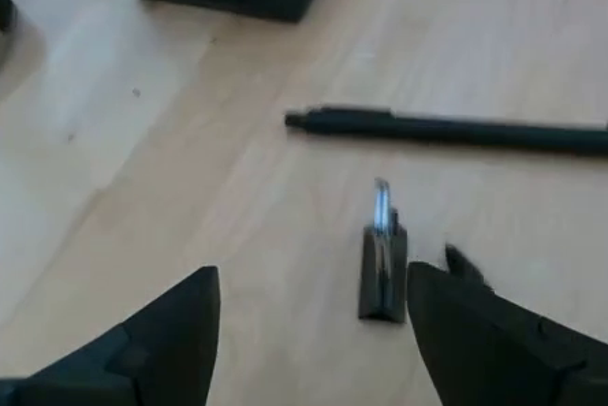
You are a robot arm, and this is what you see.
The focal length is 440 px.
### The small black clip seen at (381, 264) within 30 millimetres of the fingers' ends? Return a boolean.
false

